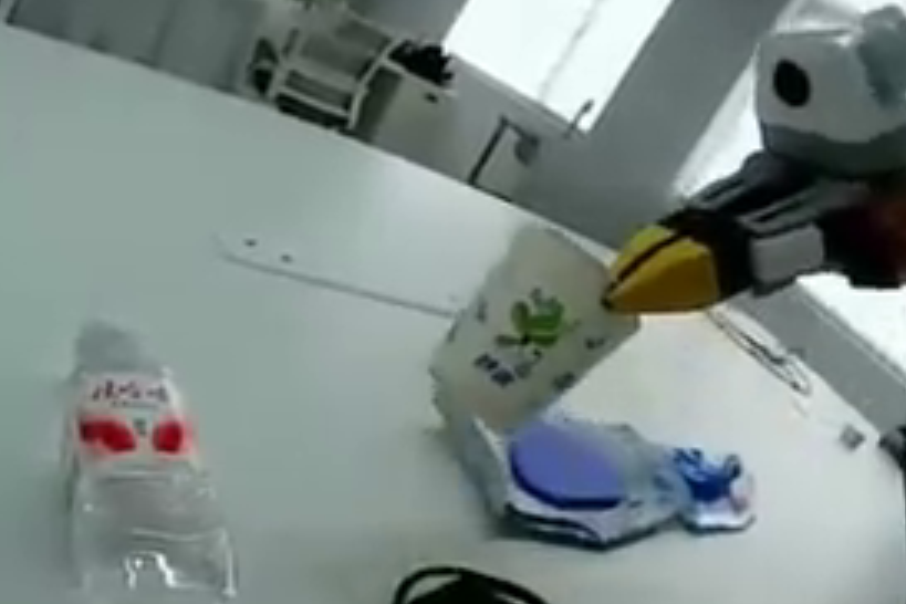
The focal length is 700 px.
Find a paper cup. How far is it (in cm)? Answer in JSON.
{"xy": [535, 330], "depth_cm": 30.3}
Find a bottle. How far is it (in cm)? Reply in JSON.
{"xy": [144, 512], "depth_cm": 21.7}
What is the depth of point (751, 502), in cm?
66.8
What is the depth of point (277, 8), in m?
2.95
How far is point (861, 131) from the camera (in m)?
0.26
